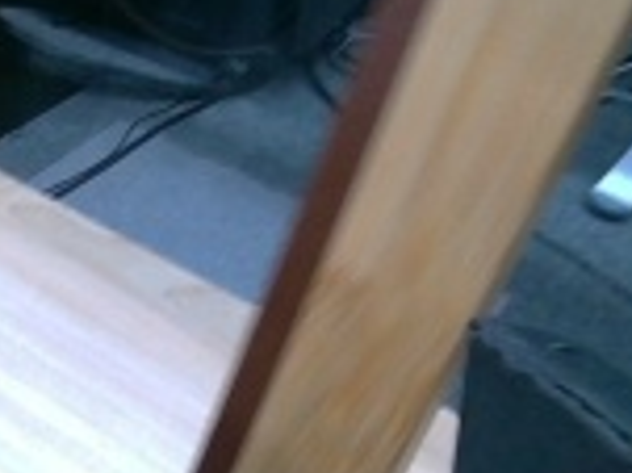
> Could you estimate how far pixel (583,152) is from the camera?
175.4 cm.
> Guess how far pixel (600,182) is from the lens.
163.6 cm.
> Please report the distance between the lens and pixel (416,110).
10.3 cm.
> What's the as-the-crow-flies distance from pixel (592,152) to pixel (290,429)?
171.6 cm.
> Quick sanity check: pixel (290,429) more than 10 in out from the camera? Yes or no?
No.
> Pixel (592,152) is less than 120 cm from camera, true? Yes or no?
No.
